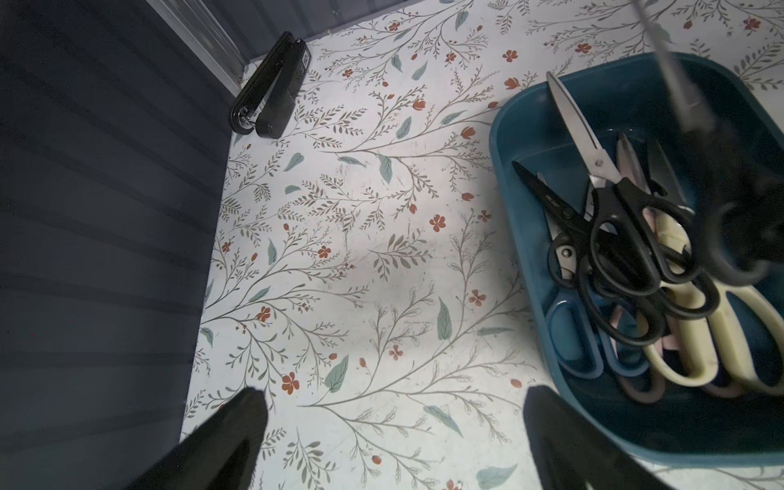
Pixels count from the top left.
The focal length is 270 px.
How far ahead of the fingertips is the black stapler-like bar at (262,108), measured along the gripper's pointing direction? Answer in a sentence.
The forward offset of the black stapler-like bar from the gripper's fingertips along the gripper's axis is 364 millimetres.
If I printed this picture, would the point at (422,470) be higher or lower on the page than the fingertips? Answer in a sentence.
In the picture, the point at (422,470) appears lower than the fingertips.
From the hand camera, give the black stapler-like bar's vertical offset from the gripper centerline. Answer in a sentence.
Looking through the wrist camera, the vertical separation between the gripper's forward line and the black stapler-like bar is 73 millimetres up.
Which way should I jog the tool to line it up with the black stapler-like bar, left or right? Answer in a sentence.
Horizontally, the black stapler-like bar is offset from the gripper to the left.
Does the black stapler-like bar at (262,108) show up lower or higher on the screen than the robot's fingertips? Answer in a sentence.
In the image, the black stapler-like bar at (262,108) appears higher than the robot's fingertips.
